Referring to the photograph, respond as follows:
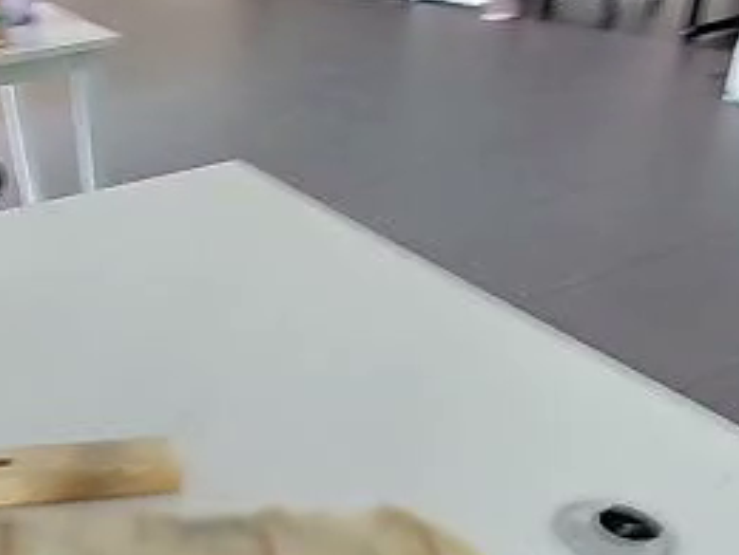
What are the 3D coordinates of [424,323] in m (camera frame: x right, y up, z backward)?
(0.037, -0.033, -0.622)

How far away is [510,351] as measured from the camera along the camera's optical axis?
1.933 feet

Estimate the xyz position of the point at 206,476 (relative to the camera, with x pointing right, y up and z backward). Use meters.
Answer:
(-0.090, -0.109, -0.468)

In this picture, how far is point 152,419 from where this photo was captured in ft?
1.695

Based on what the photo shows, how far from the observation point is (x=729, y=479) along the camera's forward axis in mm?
470

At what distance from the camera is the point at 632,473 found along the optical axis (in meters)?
0.475

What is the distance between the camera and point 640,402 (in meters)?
0.533

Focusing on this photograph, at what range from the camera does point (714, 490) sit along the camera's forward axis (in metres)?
0.463

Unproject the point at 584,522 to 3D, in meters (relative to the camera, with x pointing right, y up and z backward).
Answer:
(0.106, -0.121, -0.438)

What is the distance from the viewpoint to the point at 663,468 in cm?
48.0

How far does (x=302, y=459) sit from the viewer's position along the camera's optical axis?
19.03 inches

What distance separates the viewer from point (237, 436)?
50.2 cm
